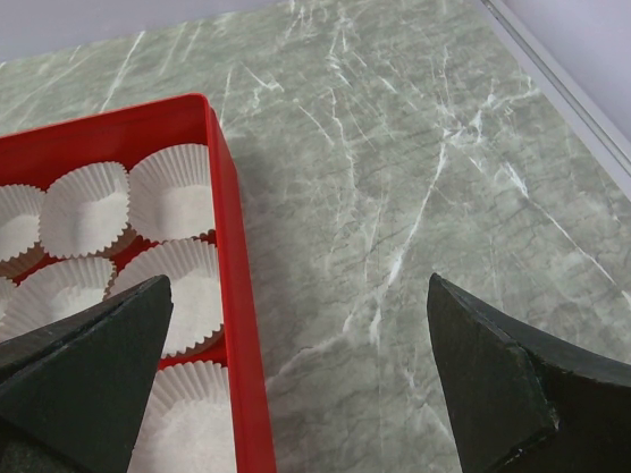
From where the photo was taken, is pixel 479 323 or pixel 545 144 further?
pixel 545 144

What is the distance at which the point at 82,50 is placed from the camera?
1.506 ft

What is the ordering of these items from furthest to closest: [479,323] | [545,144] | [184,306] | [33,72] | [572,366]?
[33,72] → [545,144] → [184,306] → [479,323] → [572,366]

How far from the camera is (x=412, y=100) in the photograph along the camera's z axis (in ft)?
1.172

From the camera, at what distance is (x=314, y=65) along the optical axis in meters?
0.398

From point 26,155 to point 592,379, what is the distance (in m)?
0.345

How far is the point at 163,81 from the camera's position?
16.19 inches

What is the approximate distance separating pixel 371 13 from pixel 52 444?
1.485 ft

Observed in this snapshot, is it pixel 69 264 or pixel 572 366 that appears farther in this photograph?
pixel 69 264

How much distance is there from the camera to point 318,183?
12.48 inches

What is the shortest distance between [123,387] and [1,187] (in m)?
0.274

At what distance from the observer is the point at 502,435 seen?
3.49 inches

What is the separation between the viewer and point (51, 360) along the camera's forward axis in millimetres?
84

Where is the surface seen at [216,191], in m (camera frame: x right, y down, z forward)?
(-0.053, -0.024, 0.235)

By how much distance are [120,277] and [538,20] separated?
1.442 feet

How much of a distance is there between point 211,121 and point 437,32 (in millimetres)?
252

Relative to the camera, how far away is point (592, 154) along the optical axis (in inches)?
12.06

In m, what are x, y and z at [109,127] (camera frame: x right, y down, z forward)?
(-0.139, -0.074, 0.298)

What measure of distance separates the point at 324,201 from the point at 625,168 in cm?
21.7

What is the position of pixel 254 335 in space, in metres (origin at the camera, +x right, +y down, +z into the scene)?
(-0.033, 0.053, 0.242)

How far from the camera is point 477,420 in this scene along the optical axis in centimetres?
10.2

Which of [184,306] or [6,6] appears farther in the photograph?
[6,6]

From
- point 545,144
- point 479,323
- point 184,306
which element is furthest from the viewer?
point 545,144
